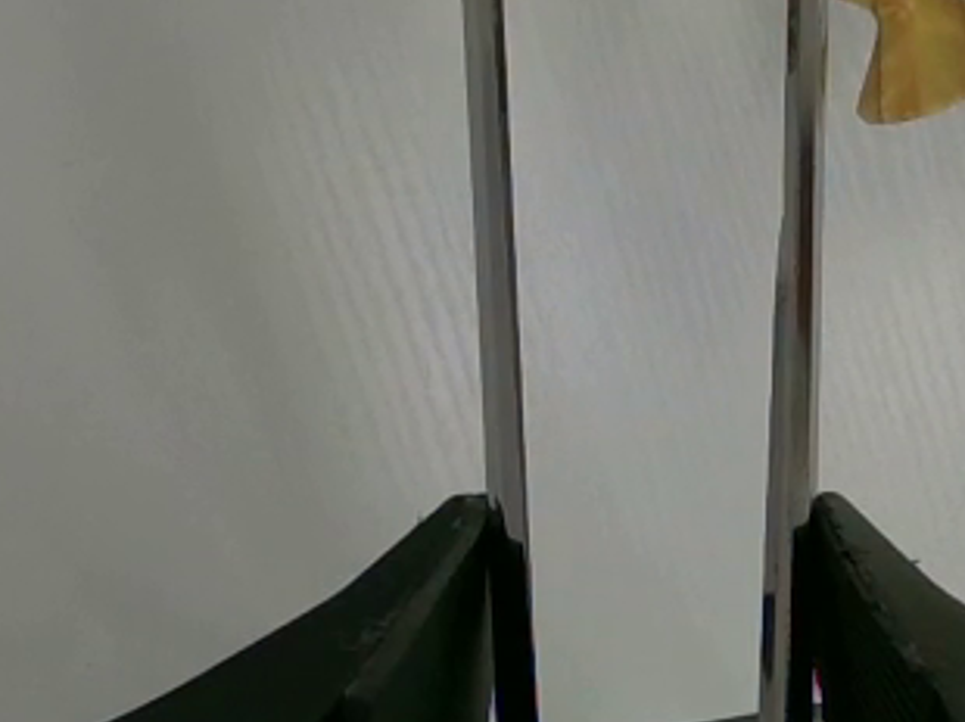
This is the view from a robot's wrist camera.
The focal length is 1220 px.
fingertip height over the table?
14 centimetres
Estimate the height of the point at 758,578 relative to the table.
0 centimetres
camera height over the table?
27 centimetres
